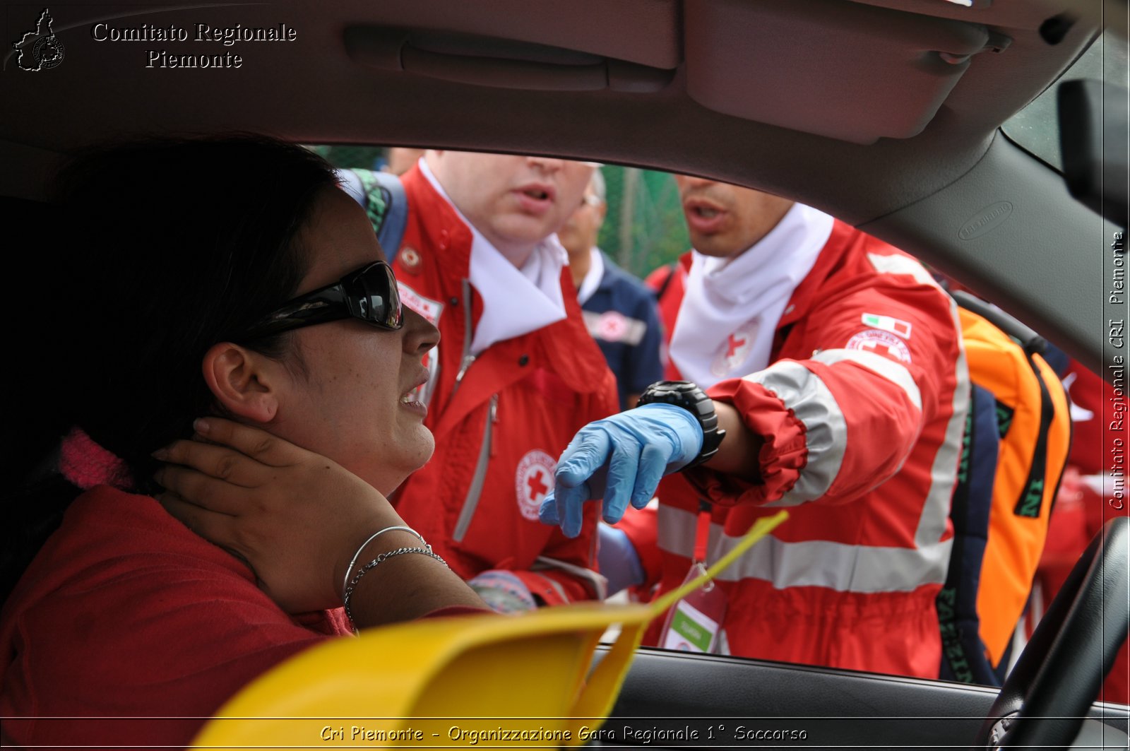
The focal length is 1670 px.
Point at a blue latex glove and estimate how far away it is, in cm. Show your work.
Pixel: (621, 463)
Edges: (539, 515), (693, 415)
Apparent size = √((693 − 539)² + (515 − 415)²) = 184 px
Physical size ≈ 15.7 cm
Distance = focal length × physical size ÷ apparent size = 1670 × 15.7 ÷ 184 = 142.5 cm
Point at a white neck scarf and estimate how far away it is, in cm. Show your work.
Pixel: (510, 283)
Edges: (421, 158), (537, 328)
Apparent size = √((537 − 421)² + (328 − 158)²) = 206 px
Physical size ≈ 23.2 cm
Distance = focal length × physical size ÷ apparent size = 1670 × 23.2 ÷ 206 = 188.1 cm
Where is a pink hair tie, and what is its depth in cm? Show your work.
Pixel: (92, 463)
Edges: (61, 447), (131, 485)
Apparent size = √((131 − 61)² + (485 − 447)²) = 80 px
Physical size ≈ 6.0 cm
Distance = focal length × physical size ÷ apparent size = 1670 × 6.0 ÷ 80 = 125.2 cm
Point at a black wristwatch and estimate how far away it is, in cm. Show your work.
Pixel: (694, 407)
Edges: (661, 381), (719, 444)
Apparent size = √((719 − 661)² + (444 − 381)²) = 86 px
Physical size ≈ 7.7 cm
Distance = focal length × physical size ÷ apparent size = 1670 × 7.7 ÷ 86 = 149.5 cm
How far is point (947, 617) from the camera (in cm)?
189.3
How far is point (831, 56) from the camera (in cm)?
126.8
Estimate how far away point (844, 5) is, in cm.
121.4
